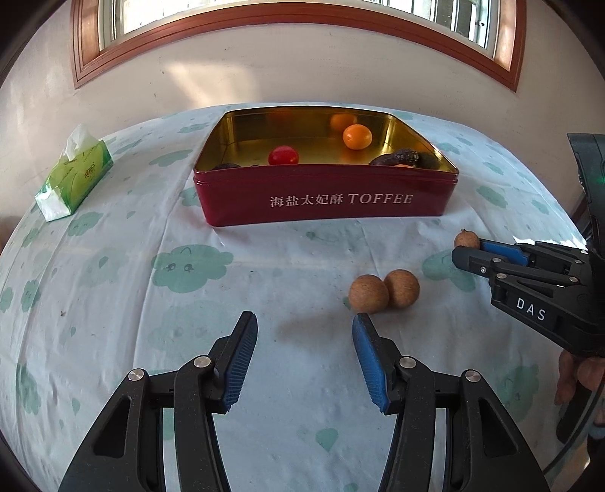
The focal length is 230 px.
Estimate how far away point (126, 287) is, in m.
0.141
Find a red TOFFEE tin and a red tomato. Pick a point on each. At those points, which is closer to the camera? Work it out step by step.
Red TOFFEE tin: at (325, 196), depth: about 17.4 cm
Red tomato: at (283, 155), depth: about 21.9 cm
Comparison: 17.4 < 21.9
Closer: red TOFFEE tin
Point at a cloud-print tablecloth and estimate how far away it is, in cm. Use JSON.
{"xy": [151, 302], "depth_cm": 13.5}
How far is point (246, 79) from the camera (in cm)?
47.8
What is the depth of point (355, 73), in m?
0.478
